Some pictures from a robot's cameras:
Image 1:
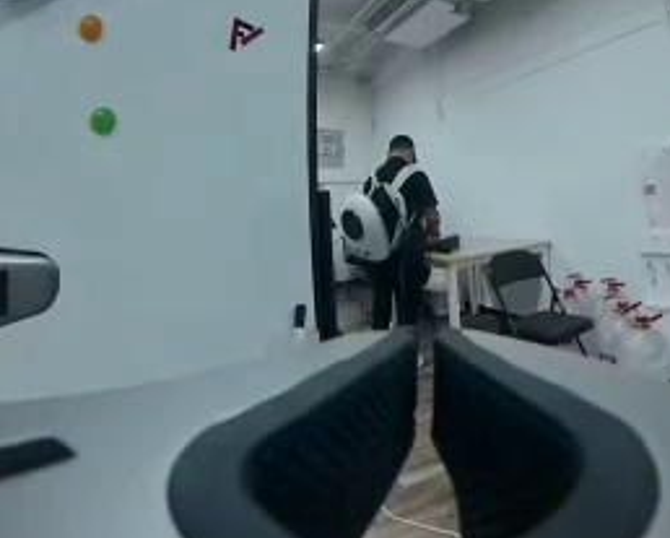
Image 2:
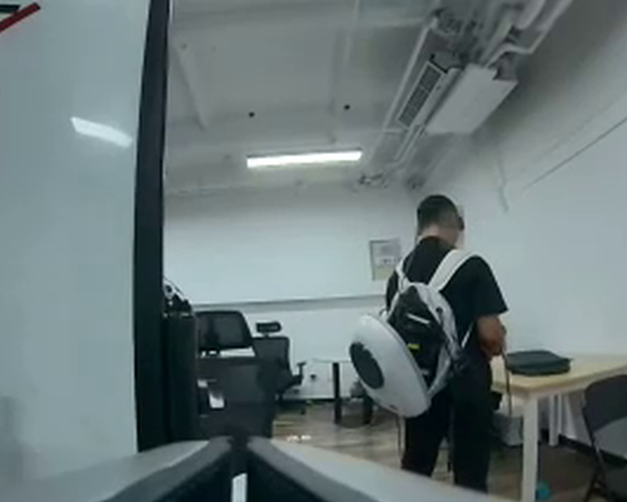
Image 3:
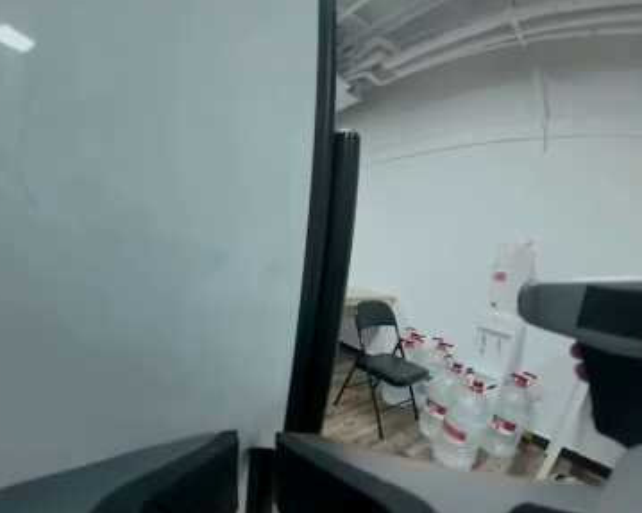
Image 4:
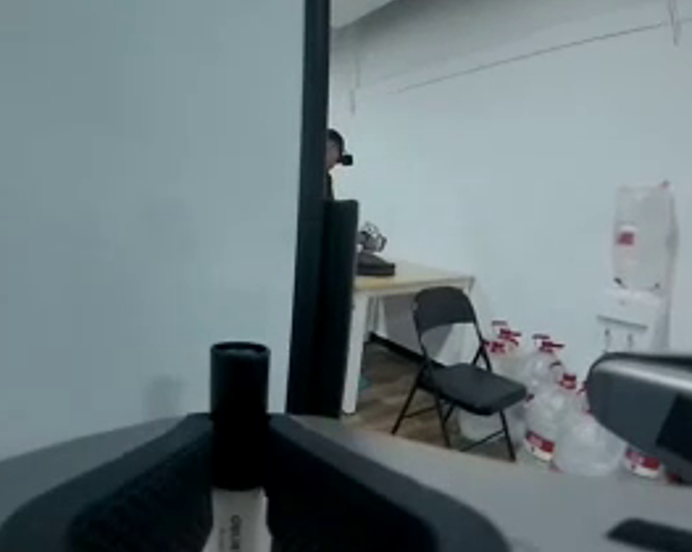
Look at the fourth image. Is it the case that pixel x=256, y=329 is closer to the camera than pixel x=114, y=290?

No.

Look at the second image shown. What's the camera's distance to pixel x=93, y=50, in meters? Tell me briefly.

I'd say 0.23m.

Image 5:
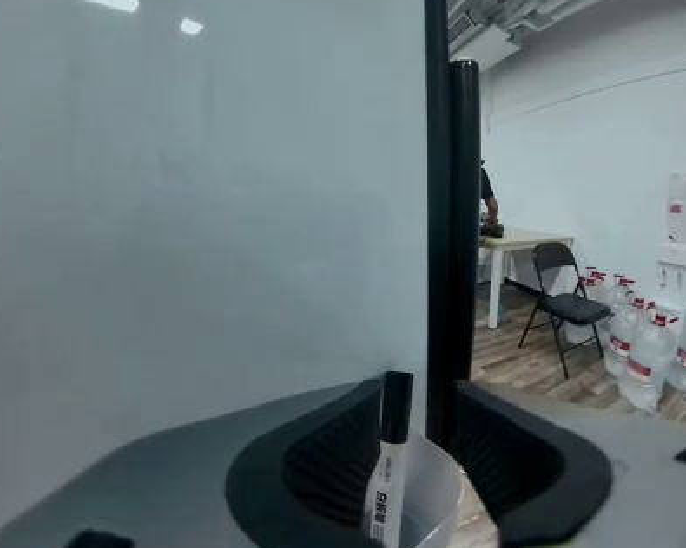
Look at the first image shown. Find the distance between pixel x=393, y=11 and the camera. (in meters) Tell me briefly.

3.09m from the camera.

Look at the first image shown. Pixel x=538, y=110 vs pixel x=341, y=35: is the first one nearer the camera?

Yes.

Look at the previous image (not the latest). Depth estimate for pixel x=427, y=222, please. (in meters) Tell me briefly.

That's 3.13m.

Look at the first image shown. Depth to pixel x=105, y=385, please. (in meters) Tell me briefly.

It's roughly 0.49m from the lens.

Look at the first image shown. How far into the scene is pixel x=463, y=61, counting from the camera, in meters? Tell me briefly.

Pixel x=463, y=61 sits about 3.51m away.

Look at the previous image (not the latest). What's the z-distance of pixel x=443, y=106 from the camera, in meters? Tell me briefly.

I'd estimate 2.90m.

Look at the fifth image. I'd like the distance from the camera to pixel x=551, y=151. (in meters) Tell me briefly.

It's 1.97m away.

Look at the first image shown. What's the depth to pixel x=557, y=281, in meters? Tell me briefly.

The camera is 2.85m from pixel x=557, y=281.

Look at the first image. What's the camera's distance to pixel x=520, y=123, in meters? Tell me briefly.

Close to 2.92m.

